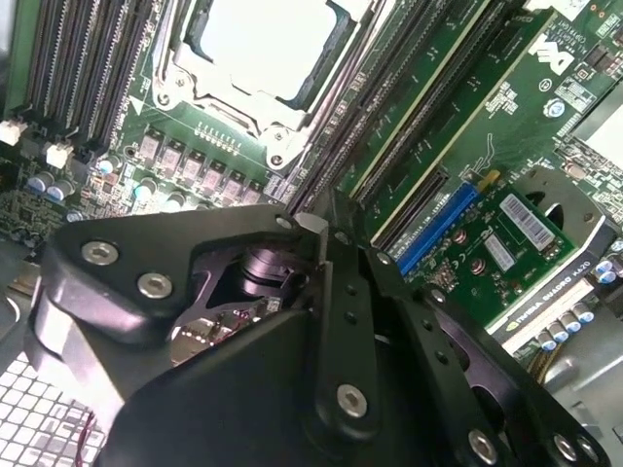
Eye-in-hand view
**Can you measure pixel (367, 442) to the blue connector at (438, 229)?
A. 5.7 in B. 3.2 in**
A.

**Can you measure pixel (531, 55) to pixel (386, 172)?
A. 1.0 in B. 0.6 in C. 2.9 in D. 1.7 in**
C.

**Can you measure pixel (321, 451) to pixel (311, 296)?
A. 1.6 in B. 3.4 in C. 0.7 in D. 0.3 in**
A.

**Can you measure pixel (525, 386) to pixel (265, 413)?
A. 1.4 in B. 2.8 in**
B.

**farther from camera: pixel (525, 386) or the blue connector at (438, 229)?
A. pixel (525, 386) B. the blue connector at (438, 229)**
B.

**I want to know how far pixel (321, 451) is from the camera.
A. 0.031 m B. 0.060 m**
B.

